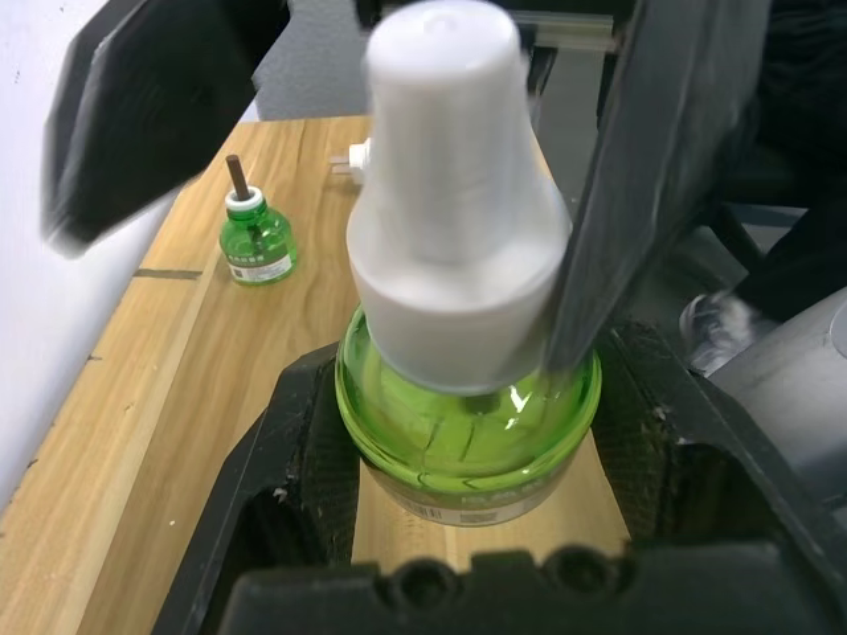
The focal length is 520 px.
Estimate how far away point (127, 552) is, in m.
0.225
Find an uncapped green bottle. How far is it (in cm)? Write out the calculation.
Location: (254, 237)
Edge pixels: (225, 219), (286, 219)
Size in pixels = 286 - 225 = 61 px
True size ~ 3.7 cm
Depth = focal length * true size / size in pixels = 520 * 3.7 / 61 = 31.5 cm
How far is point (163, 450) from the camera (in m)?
0.260
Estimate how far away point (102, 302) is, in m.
0.342
